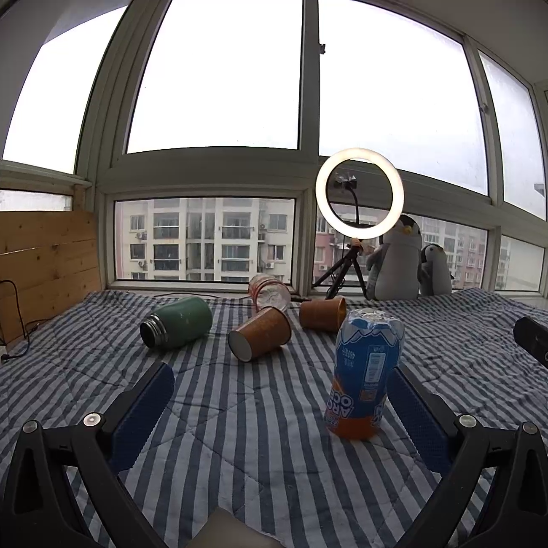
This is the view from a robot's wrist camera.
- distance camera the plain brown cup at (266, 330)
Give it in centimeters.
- about 39.0 centimeters
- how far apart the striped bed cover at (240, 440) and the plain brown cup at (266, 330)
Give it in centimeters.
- about 18.9 centimeters
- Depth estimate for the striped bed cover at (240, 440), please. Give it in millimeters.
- about 223 millimeters
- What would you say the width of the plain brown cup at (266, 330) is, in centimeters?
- about 5.8 centimeters
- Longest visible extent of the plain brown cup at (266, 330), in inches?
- about 4.0 inches
